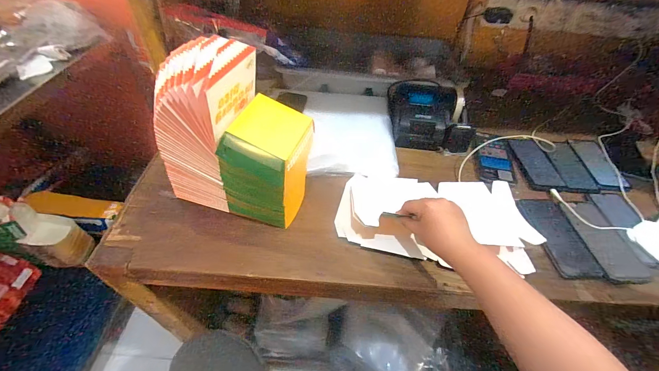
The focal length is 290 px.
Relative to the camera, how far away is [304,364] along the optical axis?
0.82m

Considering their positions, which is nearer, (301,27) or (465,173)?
(465,173)

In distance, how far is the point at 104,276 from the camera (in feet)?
1.59

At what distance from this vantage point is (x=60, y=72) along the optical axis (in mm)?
729

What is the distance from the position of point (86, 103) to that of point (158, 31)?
487 mm

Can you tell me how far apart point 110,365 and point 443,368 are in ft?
3.39

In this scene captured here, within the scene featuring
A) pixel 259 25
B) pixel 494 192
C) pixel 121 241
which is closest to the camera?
pixel 121 241

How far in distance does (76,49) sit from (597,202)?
4.240 feet

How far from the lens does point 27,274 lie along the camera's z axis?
3.097ft

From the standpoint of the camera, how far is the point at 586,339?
0.30 m

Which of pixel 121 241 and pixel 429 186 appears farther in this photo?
pixel 429 186

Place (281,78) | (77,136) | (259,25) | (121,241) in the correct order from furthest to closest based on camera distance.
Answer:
(77,136), (281,78), (259,25), (121,241)

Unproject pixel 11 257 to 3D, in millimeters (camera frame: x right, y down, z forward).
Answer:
(-992, 225, 893)

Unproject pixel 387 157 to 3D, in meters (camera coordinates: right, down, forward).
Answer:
(0.127, -0.060, 0.624)

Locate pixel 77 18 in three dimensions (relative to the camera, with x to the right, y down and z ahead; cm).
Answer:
(-66.0, -43.7, 74.8)

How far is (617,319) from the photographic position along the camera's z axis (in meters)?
0.41

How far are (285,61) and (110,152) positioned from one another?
73.1 cm

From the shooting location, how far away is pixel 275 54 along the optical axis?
639 mm

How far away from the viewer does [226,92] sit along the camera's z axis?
35.9 centimetres

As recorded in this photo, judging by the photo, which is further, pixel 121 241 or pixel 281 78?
pixel 281 78

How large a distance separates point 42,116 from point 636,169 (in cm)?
143.5

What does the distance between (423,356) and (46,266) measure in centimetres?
126.3

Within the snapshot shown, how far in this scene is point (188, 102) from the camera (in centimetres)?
34.9
